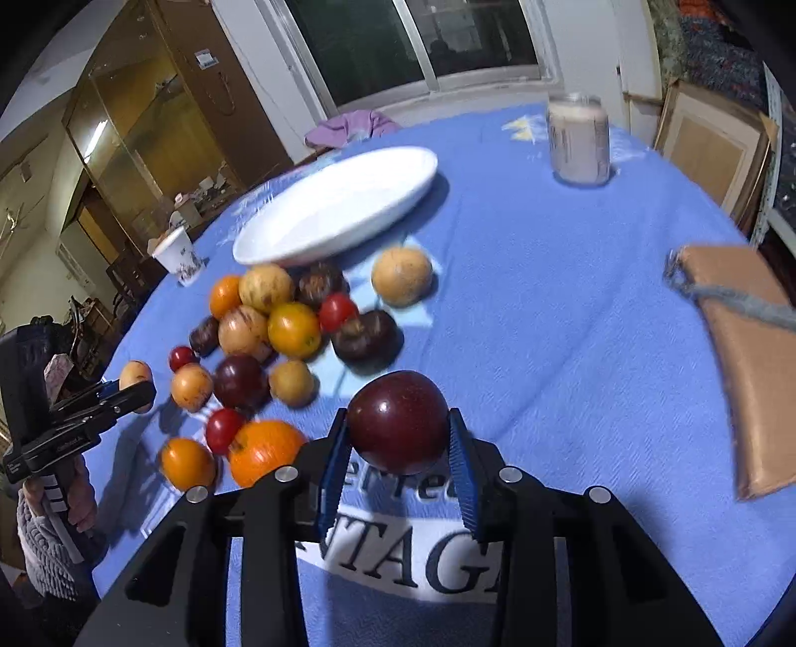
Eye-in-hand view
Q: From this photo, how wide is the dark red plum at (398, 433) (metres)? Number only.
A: 0.036
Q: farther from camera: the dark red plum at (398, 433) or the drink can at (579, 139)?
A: drink can
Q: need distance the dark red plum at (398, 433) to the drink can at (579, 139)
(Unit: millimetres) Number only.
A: 285
